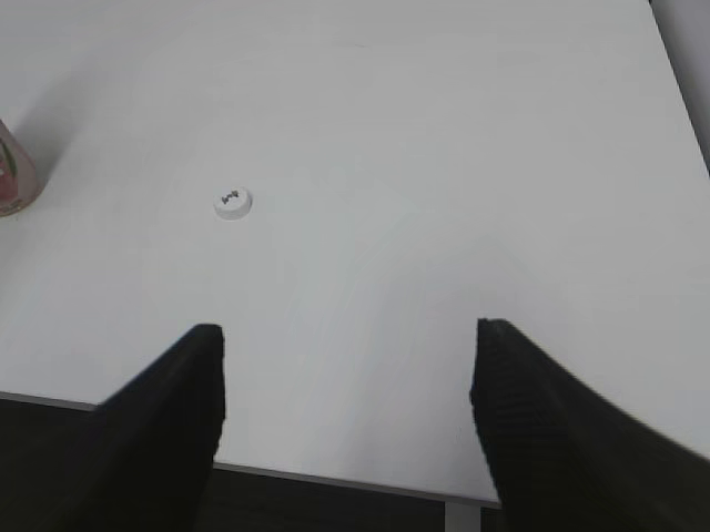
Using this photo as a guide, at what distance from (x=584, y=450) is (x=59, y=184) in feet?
1.646

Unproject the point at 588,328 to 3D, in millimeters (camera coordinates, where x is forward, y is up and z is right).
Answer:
(374, -57, 158)

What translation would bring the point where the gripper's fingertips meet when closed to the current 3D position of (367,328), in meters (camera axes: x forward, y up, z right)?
(0.259, -0.033, 0.008)

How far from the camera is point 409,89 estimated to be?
1.772 ft

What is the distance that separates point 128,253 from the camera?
0.428 meters

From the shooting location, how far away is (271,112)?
1.724ft

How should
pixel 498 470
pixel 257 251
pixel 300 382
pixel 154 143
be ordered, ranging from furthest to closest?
1. pixel 154 143
2. pixel 257 251
3. pixel 300 382
4. pixel 498 470

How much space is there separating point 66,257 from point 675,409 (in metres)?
0.441

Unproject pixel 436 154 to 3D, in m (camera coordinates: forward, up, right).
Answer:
(0.484, 0.081, 0.070)

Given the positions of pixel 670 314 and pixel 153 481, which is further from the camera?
pixel 670 314

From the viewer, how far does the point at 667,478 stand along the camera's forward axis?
6.5 centimetres

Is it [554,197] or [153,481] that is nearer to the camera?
[153,481]

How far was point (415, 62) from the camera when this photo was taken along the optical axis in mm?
567

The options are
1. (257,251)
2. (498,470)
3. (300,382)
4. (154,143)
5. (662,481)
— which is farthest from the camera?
(154,143)

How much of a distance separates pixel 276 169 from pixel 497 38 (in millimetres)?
292

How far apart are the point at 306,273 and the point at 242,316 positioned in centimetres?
5.7

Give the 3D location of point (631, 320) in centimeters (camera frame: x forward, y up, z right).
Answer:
(37.7, -5.2, 18.9)

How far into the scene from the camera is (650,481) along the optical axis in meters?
0.065

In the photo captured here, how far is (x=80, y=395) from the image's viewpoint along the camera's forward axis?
1.174ft

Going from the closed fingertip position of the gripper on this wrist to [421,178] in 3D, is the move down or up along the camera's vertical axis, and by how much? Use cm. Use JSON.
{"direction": "up", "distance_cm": 8.3}

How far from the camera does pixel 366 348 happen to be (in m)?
0.371

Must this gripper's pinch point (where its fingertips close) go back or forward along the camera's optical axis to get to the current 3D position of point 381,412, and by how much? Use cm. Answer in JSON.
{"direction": "forward", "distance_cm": 22.3}

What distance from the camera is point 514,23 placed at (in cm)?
60.4

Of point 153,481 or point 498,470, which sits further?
point 498,470

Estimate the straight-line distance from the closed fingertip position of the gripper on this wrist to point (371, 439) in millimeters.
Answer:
233

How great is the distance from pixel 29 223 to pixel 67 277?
0.238 ft

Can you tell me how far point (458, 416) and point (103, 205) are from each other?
0.331 meters
